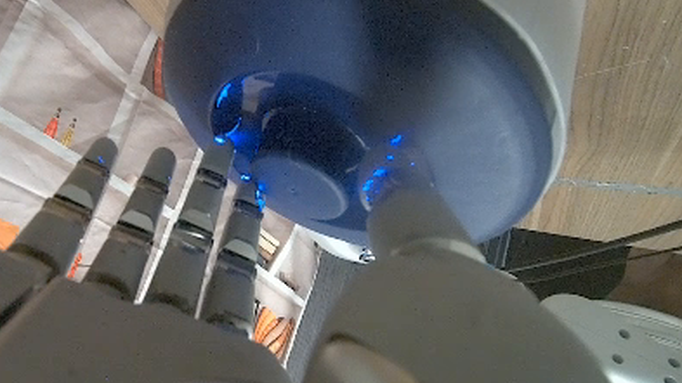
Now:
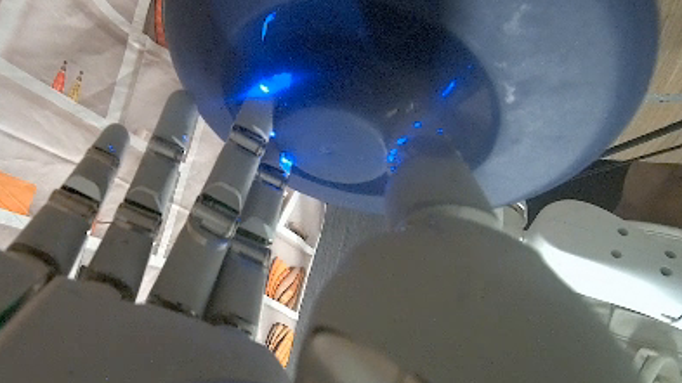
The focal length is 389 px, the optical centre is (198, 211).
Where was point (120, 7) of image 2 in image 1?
[119, 59]
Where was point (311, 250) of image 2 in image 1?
[302, 301]
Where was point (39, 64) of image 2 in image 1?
[33, 111]
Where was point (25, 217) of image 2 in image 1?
hidden
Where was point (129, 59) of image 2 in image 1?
[124, 108]
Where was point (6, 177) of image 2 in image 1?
out of view
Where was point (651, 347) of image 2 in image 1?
out of view
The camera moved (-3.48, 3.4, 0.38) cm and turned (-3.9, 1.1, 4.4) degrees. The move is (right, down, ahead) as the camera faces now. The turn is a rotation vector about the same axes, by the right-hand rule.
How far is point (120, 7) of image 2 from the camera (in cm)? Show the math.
Match in image 1: (119, 59)
Lens distortion: small, but non-square pixels can throw off triangulation
Depth ≈ 58.2 cm
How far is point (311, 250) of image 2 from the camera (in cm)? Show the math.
Match in image 1: (302, 301)
Lens distortion: small, but non-square pixels can throw off triangulation
Depth ≈ 103.2 cm
